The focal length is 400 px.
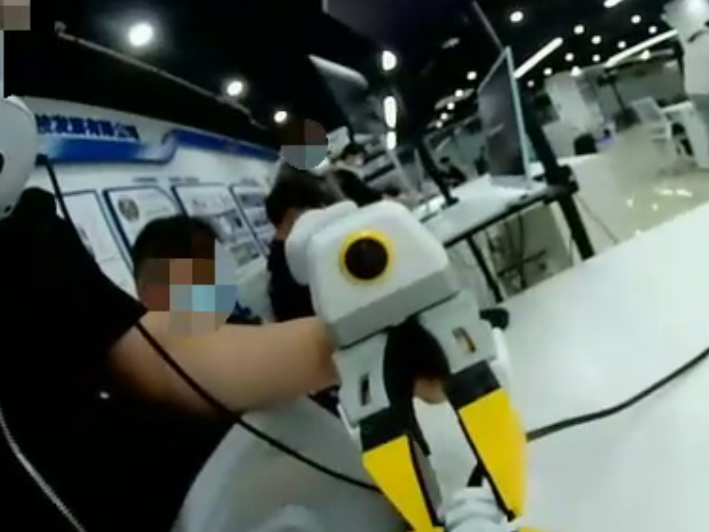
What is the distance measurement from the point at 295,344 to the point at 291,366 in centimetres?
1.9

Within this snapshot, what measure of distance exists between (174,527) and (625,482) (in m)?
0.33

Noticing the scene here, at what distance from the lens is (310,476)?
297mm

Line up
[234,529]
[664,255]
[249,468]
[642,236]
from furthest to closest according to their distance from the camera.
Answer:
[642,236] > [664,255] > [249,468] > [234,529]

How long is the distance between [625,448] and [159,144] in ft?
11.22

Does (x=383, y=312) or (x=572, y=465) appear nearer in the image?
(x=383, y=312)

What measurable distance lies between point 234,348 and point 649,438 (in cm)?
34.6

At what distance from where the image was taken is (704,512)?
134mm

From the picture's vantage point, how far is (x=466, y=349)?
17.4 centimetres

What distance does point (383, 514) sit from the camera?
291 mm

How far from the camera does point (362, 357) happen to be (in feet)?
0.69

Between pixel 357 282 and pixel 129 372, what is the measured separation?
249 mm

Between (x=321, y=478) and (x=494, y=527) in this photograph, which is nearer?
(x=494, y=527)

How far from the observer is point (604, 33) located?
4048 millimetres

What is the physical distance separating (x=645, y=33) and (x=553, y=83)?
1.74 meters

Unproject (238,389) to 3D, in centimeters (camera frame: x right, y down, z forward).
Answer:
(-10.2, 9.8, 31.7)

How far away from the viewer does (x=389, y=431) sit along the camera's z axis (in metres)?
0.15

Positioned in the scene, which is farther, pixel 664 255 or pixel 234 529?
pixel 664 255

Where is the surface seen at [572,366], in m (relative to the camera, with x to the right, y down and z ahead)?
(0.227, 0.103, 0.364)

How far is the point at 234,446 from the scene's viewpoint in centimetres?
29.9

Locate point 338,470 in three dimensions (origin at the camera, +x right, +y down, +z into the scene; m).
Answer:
(-0.021, 0.172, 0.310)

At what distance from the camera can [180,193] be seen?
2.99 meters

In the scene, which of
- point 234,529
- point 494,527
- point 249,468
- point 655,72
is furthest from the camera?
point 655,72
